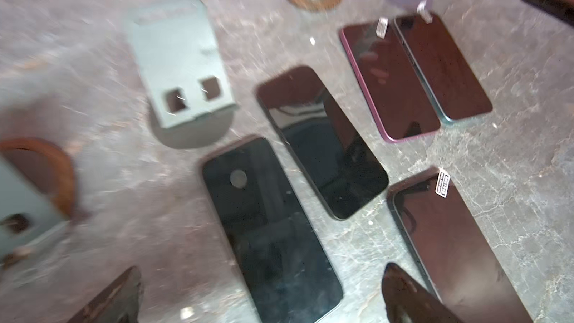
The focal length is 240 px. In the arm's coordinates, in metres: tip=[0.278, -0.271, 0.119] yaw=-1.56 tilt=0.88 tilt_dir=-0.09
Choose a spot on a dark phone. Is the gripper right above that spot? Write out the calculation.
Dark phone: pixel (270, 243)
Spot straight below the gripper: (243, 266)
Error right in the image ≈ 0.022 m
Error up in the image ≈ 0.016 m
Image right, in the arm's axes = (cos(yaw), sin(yaw)) = (cos(-1.56), sin(-1.56)) = (0.011, -1.000)
Image up, in the arm's axes = (-sin(yaw), cos(yaw)) = (1.000, 0.011)
Move = error right · image right + error up · image up = 0.022 · (0.011, -1.000) + 0.016 · (1.000, 0.011) = (0.016, -0.022) m
New position = tip + move = (0.278, -0.271) + (0.016, -0.022) = (0.294, -0.293) m
Distance to move = √(0.016² + (-0.022)²) = 0.027 m
Lined up (within 0.02 m)? 0.027 ≥ 0.02, so no
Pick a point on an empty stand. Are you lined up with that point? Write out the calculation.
Empty stand: pixel (181, 64)
Spot straight below the gripper: (243, 266)
Error right in the image ≈ -0.054 m
Error up in the image ≈ 0.129 m
Image right, in the arm's axes = (cos(yaw), sin(yaw)) = (cos(-1.56), sin(-1.56)) = (0.011, -1.000)
Image up, in the arm's axes = (-sin(yaw), cos(yaw)) = (1.000, 0.011)
Move = error right · image right + error up · image up = -0.054 · (0.011, -1.000) + 0.129 · (1.000, 0.011) = (0.128, 0.055) m
New position = tip + move = (0.278, -0.271) + (0.128, 0.055) = (0.406, -0.216) m
Distance to move = √(0.128² + 0.055²) = 0.139 m
Lined up (within 0.02 m)? 0.139 ≥ 0.02, so no
